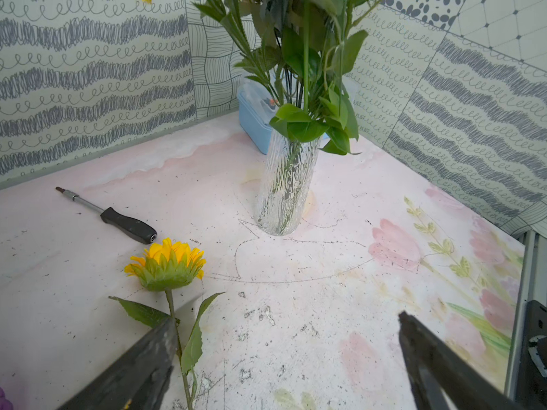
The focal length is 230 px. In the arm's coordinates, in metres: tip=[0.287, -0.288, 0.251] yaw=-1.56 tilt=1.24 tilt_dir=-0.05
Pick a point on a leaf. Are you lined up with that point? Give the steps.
Leaf: pixel (191, 355)
Where the gripper would land if it went straight down: (253, 397)
Offset right in the picture ≈ -0.075 m
Offset up in the picture ≈ 0.032 m
Picture right, in the arm's axes = (cos(yaw), sin(yaw)) = (cos(-1.56), sin(-1.56)) = (0.011, -1.000)
Picture up, in the arm's axes = (-sin(yaw), cos(yaw)) = (1.000, 0.011)
Move = offset right × picture right + offset up × picture up = -0.075 × (0.011, -1.000) + 0.032 × (1.000, 0.011) = (0.031, 0.075) m
New position = tip + move = (0.287, -0.288) + (0.031, 0.075) = (0.318, -0.213) m
Length of the move = √(0.031² + 0.075²) = 0.081 m
Lined up (within 0.02 m)? 0.081 ≥ 0.02, so no
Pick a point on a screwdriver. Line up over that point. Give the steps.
Screwdriver: pixel (136, 228)
Where the gripper would land if it went straight down: (253, 397)
Offset right in the picture ≈ -0.190 m
Offset up in the picture ≈ 0.177 m
Picture right, in the arm's axes = (cos(yaw), sin(yaw)) = (cos(-1.56), sin(-1.56)) = (0.011, -1.000)
Picture up, in the arm's axes = (-sin(yaw), cos(yaw)) = (1.000, 0.011)
Move = offset right × picture right + offset up × picture up = -0.190 × (0.011, -1.000) + 0.177 × (1.000, 0.011) = (0.175, 0.192) m
New position = tip + move = (0.287, -0.288) + (0.175, 0.192) = (0.462, -0.096) m
Length of the move = √(0.175² + 0.192²) = 0.260 m
Lined up to begin with (within 0.02 m)? 0.260 ≥ 0.02, so no
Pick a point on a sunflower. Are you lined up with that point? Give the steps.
Sunflower: pixel (170, 266)
Where the gripper would land if it went straight down: (253, 397)
Offset right in the picture ≈ -0.115 m
Offset up in the picture ≈ 0.111 m
Picture right, in the arm's axes = (cos(yaw), sin(yaw)) = (cos(-1.56), sin(-1.56)) = (0.011, -1.000)
Picture up, in the arm's axes = (-sin(yaw), cos(yaw)) = (1.000, 0.011)
Move = offset right × picture right + offset up × picture up = -0.115 × (0.011, -1.000) + 0.111 × (1.000, 0.011) = (0.110, 0.116) m
New position = tip + move = (0.287, -0.288) + (0.110, 0.116) = (0.397, -0.172) m
Length of the move = √(0.110² + 0.116²) = 0.160 m
Lined up (within 0.02 m)? 0.160 ≥ 0.02, so no
